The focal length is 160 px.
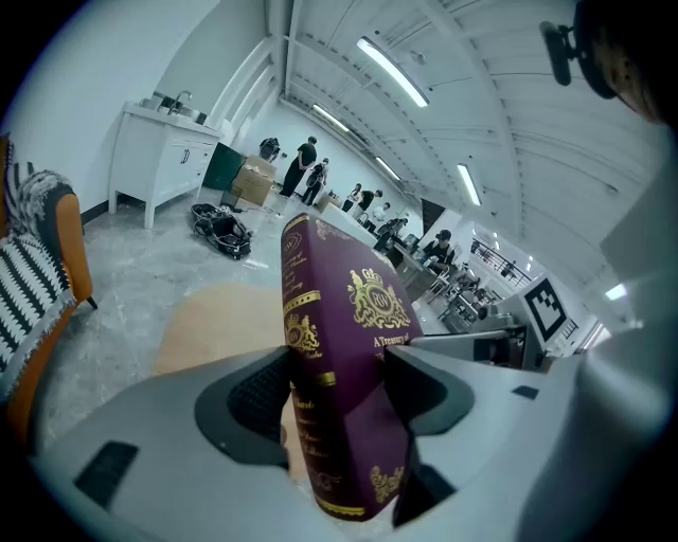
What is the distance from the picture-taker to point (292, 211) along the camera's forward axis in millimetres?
3314

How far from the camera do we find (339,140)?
14.120 feet

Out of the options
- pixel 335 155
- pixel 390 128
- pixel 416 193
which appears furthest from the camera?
pixel 416 193

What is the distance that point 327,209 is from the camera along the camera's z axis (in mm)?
3418

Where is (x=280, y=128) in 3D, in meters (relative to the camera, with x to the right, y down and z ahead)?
(-1.666, -4.261, 3.702)

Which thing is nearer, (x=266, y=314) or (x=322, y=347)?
(x=322, y=347)

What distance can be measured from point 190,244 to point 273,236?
1003 millimetres

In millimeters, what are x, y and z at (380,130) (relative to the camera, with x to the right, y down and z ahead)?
(1154, -3585, 3234)

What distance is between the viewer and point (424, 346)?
115 mm

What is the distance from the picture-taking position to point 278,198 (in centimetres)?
350.1

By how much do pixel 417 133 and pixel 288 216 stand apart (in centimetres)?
308.8

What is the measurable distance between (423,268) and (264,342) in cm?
214.2

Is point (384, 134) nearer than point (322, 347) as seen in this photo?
No

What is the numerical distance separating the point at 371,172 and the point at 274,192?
341.3 centimetres

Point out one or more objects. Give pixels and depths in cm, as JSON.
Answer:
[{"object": "book", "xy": [337, 360], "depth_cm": 9.4}]

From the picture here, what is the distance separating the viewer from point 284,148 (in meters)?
4.166

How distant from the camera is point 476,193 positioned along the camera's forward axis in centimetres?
233.7

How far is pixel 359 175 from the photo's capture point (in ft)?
16.563
